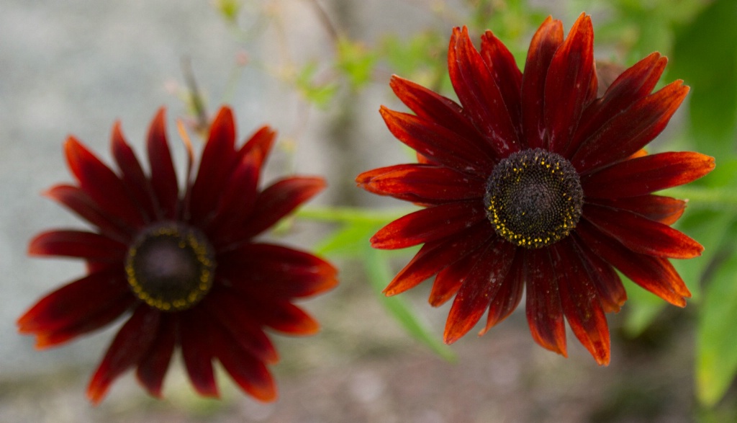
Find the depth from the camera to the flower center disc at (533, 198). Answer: 20.1 centimetres
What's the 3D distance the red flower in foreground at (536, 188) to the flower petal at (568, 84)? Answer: 2.1 centimetres
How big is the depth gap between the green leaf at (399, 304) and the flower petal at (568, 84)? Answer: 6.9 centimetres
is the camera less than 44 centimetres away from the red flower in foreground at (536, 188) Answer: yes
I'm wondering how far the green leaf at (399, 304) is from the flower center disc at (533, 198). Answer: 7.2 centimetres
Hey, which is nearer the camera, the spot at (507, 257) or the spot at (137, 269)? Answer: the spot at (507, 257)
